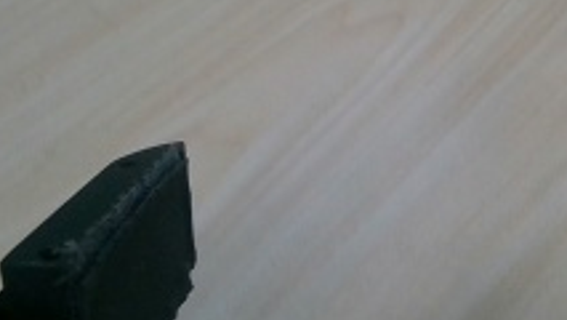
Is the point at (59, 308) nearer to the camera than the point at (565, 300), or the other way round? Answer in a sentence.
The closer one is the point at (59, 308).
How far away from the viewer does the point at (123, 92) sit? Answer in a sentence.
I'd estimate 22.2 centimetres.
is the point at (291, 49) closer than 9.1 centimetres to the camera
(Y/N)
N
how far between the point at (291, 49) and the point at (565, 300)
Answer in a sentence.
It comes to 13.0 centimetres.
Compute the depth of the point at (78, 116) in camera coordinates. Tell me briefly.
Around 21.9 centimetres.
